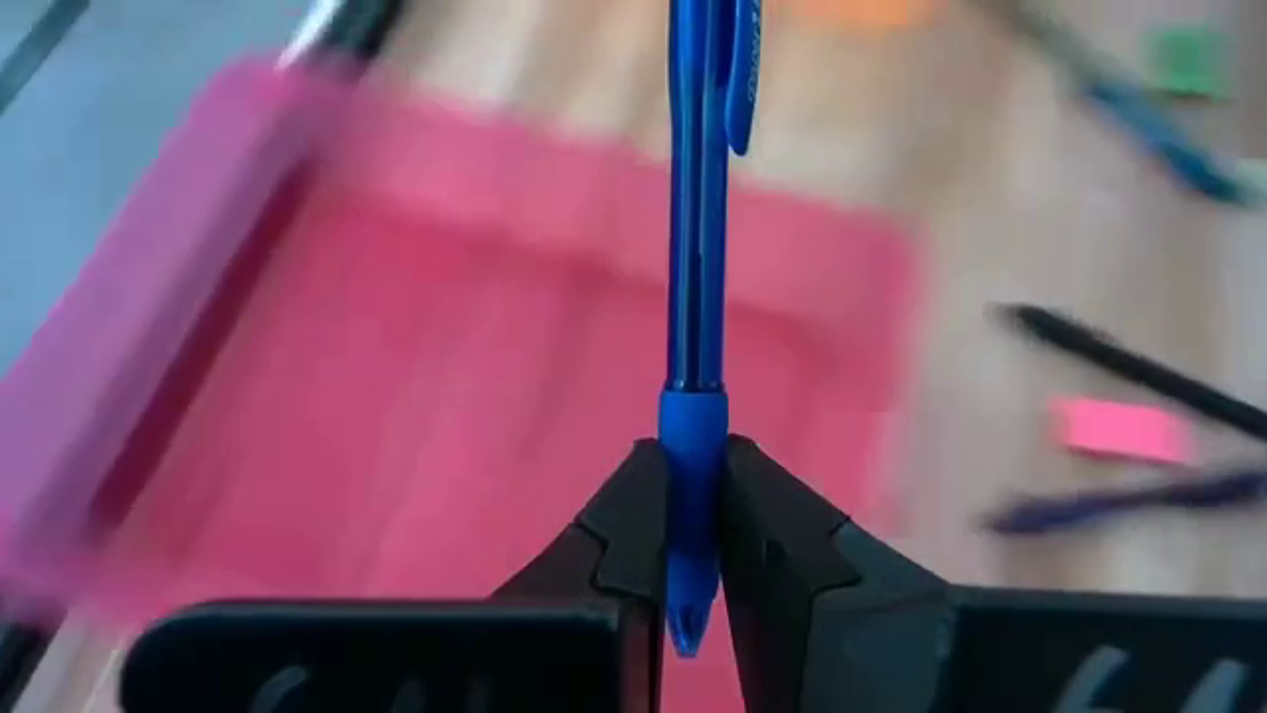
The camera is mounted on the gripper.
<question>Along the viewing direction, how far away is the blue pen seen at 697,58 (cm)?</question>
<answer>9.0 centimetres</answer>
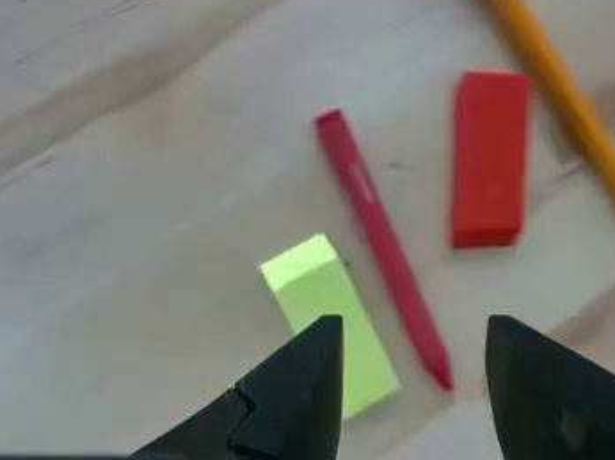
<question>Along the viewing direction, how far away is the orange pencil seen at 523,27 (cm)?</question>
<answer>16.1 centimetres</answer>
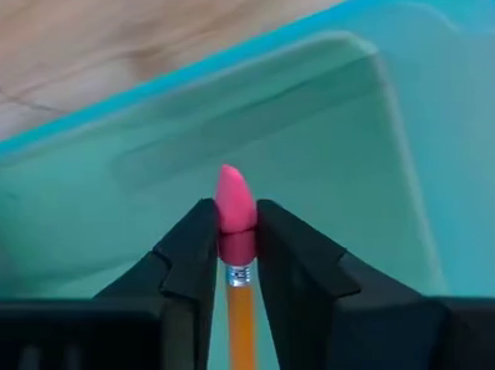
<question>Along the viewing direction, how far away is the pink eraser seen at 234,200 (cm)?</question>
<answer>9.9 centimetres</answer>
